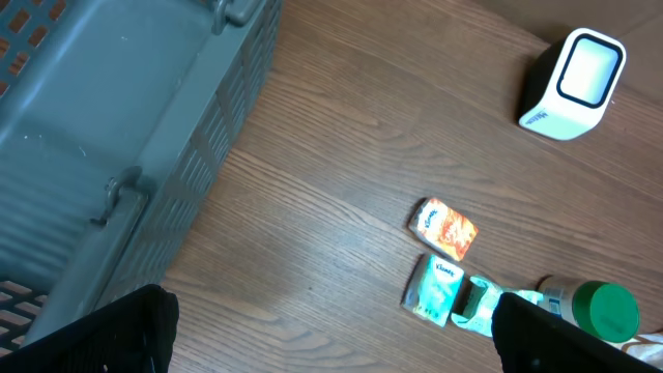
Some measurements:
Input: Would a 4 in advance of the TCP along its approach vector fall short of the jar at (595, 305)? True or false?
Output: true
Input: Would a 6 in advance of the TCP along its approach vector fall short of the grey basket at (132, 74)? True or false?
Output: true
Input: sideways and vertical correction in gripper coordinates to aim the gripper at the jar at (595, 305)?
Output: You'd move 298 mm right and 214 mm down.
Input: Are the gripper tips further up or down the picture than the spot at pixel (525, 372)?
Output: The gripper tips are further up in the picture.
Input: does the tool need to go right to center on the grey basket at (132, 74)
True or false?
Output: false
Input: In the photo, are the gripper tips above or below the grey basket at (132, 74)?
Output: In the photo, the gripper tips are below the grey basket at (132, 74).
